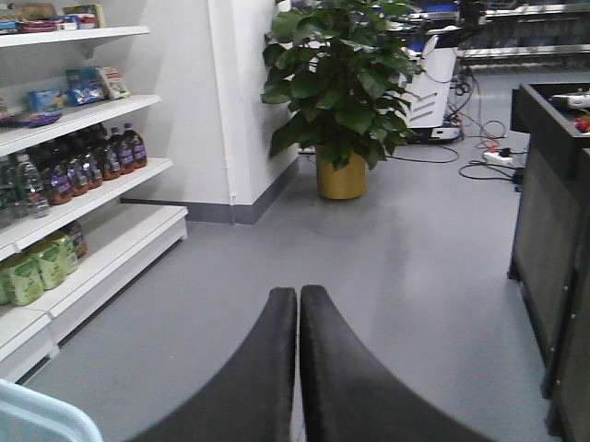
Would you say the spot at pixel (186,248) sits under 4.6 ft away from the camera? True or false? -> False
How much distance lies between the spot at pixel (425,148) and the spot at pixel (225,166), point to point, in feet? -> 6.1
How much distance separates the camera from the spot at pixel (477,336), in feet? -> 5.0
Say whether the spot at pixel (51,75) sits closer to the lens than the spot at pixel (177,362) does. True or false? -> False
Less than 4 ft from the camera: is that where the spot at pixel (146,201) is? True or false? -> False
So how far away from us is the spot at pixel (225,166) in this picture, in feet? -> 7.8
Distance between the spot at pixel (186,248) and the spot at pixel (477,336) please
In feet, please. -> 4.5
